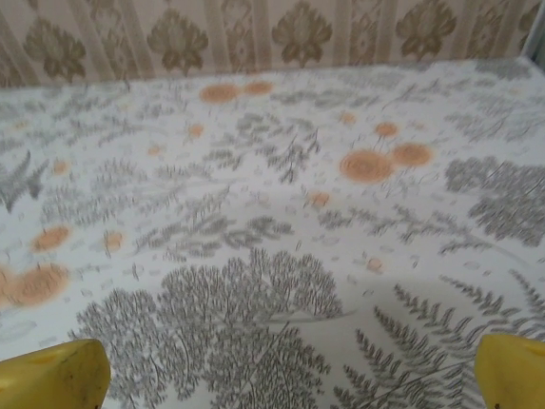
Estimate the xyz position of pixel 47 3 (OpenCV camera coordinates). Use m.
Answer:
(-0.237, -0.212, 0.402)

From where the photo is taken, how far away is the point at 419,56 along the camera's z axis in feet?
1.45

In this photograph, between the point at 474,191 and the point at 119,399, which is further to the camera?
the point at 474,191

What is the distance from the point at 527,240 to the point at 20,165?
0.40 m

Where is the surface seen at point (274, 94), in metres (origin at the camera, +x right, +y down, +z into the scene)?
(0.002, -0.111, 0.380)

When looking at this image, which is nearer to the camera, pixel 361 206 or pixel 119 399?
pixel 119 399

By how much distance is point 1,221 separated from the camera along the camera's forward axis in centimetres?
27.8

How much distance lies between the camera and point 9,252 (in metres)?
0.26

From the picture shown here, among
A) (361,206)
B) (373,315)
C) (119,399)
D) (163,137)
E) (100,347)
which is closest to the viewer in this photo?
(100,347)

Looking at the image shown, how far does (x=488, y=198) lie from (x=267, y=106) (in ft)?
0.70

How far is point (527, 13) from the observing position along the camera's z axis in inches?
16.12

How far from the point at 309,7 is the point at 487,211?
0.952 ft

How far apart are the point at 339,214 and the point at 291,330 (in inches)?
3.62

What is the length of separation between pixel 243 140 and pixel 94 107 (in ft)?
0.57

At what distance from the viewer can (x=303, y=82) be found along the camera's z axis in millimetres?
393

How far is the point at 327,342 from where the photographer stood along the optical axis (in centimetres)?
19.5

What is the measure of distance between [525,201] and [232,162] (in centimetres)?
22.1

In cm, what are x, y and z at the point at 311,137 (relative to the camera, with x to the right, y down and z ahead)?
(3.4, -5.8, 32.4)

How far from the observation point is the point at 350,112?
348mm

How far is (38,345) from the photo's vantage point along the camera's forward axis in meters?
0.21

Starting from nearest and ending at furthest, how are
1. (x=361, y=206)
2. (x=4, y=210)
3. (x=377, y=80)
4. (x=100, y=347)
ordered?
(x=100, y=347), (x=361, y=206), (x=4, y=210), (x=377, y=80)

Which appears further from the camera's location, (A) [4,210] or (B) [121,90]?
(B) [121,90]

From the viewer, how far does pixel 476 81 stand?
0.38 metres
